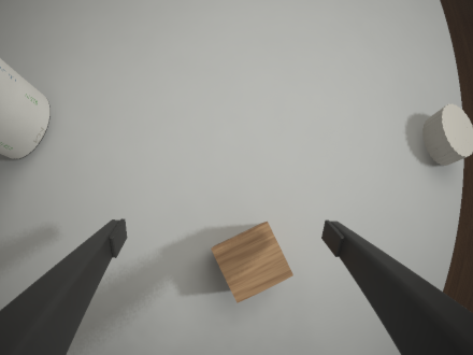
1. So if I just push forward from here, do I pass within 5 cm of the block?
Yes
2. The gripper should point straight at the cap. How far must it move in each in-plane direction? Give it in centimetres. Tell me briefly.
Roughly 17.6 cm to the right and 4.0 cm up.
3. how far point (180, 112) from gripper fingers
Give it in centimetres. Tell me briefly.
About 11.1 cm straight-line.
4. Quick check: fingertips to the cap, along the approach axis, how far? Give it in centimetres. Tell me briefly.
Estimated 4.4 cm.
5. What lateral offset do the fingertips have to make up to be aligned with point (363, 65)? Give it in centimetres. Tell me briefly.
12.8 cm to the right to line up with point (363, 65).
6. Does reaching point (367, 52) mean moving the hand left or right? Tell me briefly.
Right, that's it.
